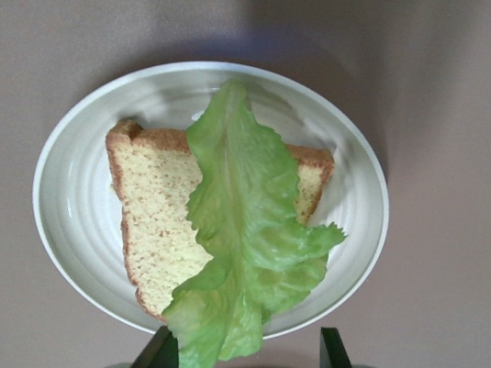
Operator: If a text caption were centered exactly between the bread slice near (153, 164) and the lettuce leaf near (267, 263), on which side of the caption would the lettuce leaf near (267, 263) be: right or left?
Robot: right
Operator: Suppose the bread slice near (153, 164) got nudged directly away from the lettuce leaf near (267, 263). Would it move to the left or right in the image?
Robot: left
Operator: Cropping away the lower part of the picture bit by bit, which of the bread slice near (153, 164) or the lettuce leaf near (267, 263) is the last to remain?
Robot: the bread slice
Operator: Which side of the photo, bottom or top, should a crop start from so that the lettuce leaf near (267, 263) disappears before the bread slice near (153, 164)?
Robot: bottom
